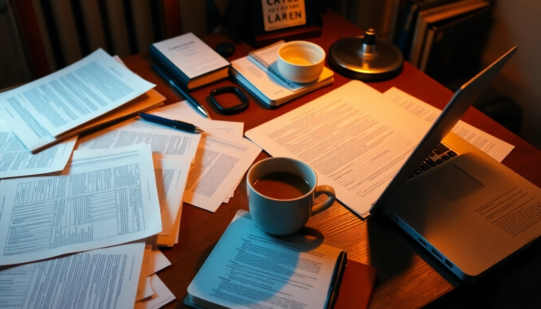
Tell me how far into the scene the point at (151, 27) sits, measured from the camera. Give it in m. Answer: It's roughly 1.347 m from the lens.
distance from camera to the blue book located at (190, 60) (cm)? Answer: Roughly 104.9 cm from the viewpoint.
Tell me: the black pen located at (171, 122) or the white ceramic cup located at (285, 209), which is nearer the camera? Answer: The white ceramic cup is in front.
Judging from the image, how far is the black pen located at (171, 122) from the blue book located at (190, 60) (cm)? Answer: Approximately 15.7 cm.
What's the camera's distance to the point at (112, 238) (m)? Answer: The depth is 0.768 m.
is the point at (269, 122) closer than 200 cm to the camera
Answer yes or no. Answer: yes
